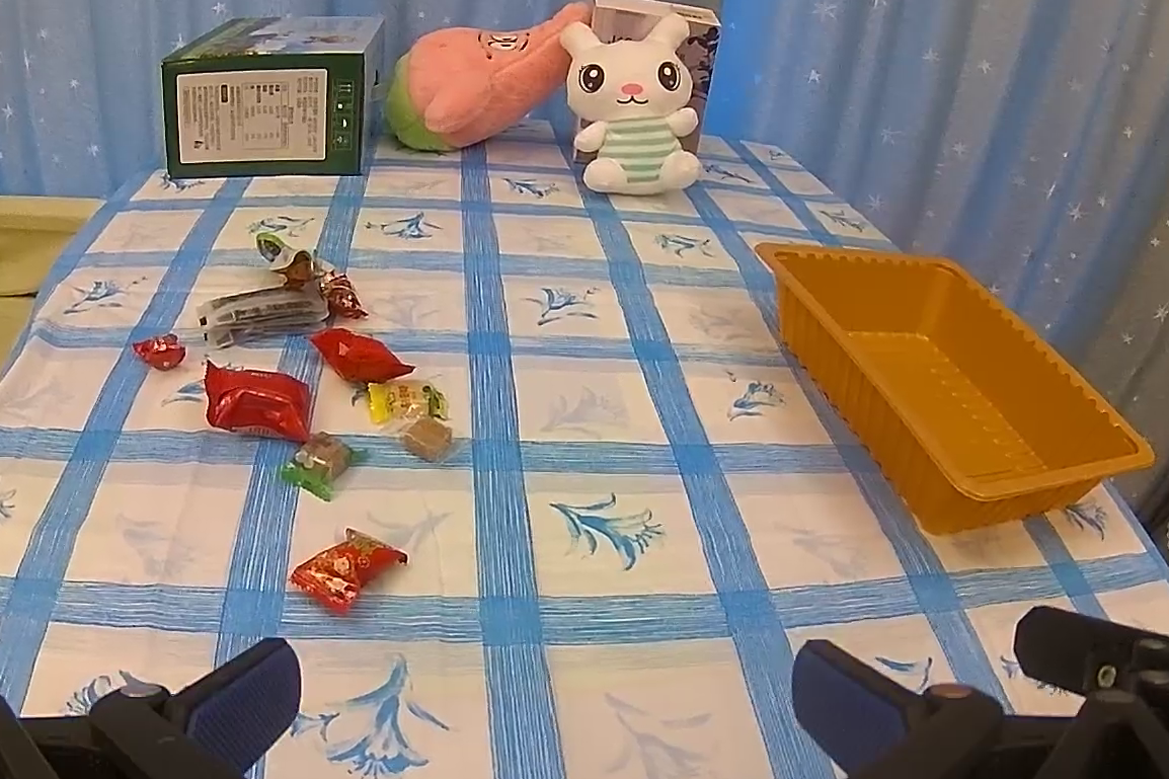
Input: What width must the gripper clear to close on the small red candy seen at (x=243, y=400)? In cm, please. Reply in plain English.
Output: The real-world width of the small red candy seen at (x=243, y=400) is close to 3.5cm.
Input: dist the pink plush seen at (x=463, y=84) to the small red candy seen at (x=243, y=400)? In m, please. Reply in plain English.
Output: The estimated distance from the small red candy seen at (x=243, y=400) to the pink plush seen at (x=463, y=84) is 0.469m.
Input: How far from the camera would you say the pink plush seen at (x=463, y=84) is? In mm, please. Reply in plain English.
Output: Relative to the camera, the pink plush seen at (x=463, y=84) sits at a depth of 691mm.
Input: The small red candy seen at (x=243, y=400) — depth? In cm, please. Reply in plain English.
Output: In this image, the depth of the small red candy seen at (x=243, y=400) is roughly 38.3cm.
